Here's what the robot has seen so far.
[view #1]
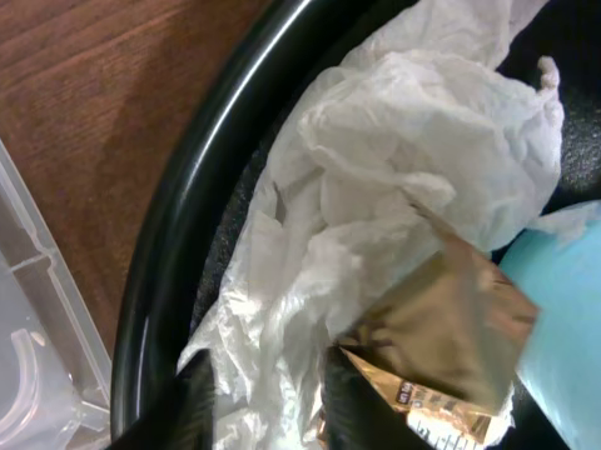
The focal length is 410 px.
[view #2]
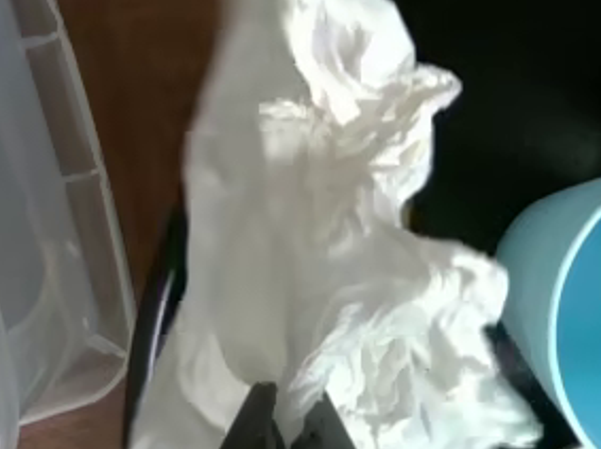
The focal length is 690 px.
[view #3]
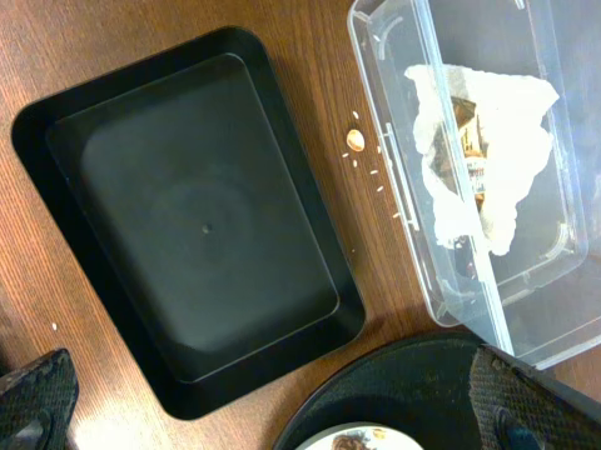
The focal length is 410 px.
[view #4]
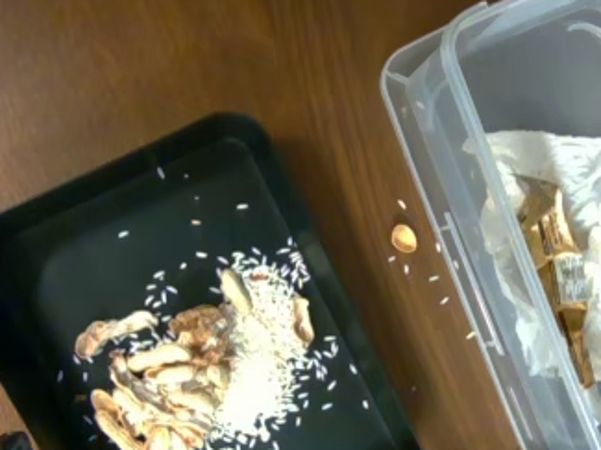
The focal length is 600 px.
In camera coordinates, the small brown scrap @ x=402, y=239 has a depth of 390 mm.
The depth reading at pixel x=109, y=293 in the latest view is 367 mm.
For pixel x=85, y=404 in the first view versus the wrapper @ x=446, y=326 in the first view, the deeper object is pixel x=85, y=404 in the first view.
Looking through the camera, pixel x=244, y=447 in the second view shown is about 74 mm away.
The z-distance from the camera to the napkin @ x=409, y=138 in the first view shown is 88 mm.
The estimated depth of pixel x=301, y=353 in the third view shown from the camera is 370 mm.
